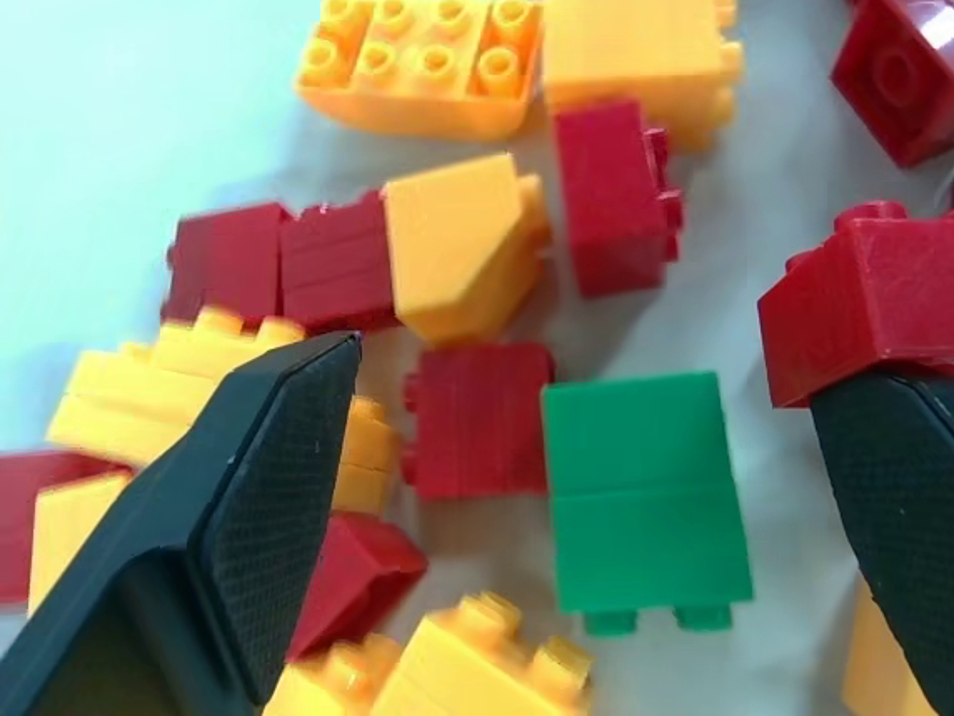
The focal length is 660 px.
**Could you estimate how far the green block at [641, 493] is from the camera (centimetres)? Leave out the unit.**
10.4

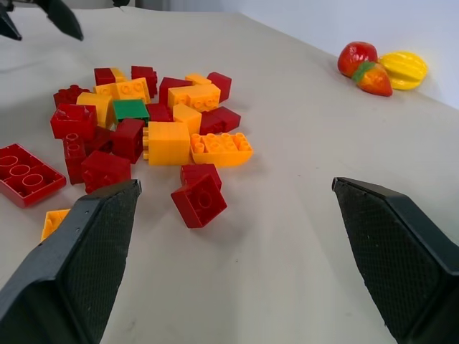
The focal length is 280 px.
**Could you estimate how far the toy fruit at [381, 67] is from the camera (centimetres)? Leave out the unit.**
51.1

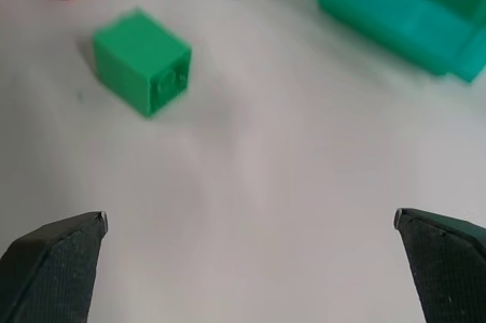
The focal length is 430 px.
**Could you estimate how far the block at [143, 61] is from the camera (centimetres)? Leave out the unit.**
20.1

